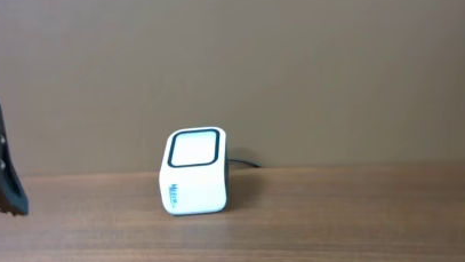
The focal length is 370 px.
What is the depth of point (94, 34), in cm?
57.4
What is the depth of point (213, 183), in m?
0.50
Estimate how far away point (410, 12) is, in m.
0.52
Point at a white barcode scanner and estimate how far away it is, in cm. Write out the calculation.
Pixel: (194, 168)
Edges: (160, 171), (227, 171)
Size in the image = 227 - 160 = 67 px
Actual size ~ 9.4 cm
Distance = focal length * actual size / size in the image = 370 * 9.4 / 67 = 51.9 cm
